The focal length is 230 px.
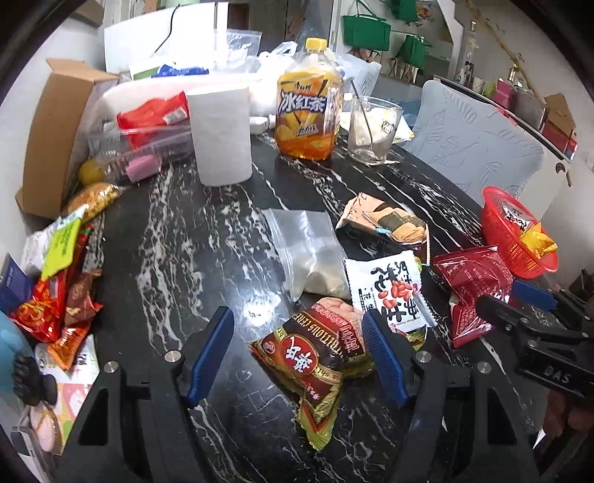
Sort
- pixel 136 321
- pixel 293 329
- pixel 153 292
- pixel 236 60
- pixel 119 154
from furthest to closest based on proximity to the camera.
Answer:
1. pixel 236 60
2. pixel 119 154
3. pixel 153 292
4. pixel 136 321
5. pixel 293 329

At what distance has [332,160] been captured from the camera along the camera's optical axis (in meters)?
0.349

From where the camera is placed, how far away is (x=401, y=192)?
0.306 metres

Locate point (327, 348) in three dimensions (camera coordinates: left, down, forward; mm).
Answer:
(-15, 48, 104)

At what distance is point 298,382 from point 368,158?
349mm

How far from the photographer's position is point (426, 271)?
21.0 cm

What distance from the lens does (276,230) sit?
180mm

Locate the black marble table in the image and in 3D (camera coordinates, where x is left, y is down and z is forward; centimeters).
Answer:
(178,260), at (11.2, 0.9, 19.8)

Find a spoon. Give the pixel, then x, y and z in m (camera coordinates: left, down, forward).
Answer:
(371,130), at (-0.118, -0.188, 0.305)

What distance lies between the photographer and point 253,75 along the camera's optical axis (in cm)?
38.5

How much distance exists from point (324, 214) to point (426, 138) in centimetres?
60.4

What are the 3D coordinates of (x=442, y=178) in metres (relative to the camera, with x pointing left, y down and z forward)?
(-0.290, -0.145, 0.368)

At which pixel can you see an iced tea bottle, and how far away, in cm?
(308,112), 27.9 cm

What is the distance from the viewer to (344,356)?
0.342ft

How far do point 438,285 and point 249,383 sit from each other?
19.6 cm

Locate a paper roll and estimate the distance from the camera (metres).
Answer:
(221,134), 0.228 metres

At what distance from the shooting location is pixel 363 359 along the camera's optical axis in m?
0.110

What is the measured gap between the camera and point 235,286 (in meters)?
0.186

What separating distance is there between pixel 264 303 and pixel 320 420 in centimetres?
10.6

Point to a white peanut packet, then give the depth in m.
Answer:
(390, 290), 0.168 m

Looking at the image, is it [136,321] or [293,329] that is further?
[136,321]

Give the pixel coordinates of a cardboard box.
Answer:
[48,138]

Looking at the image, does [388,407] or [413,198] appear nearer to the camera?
[388,407]
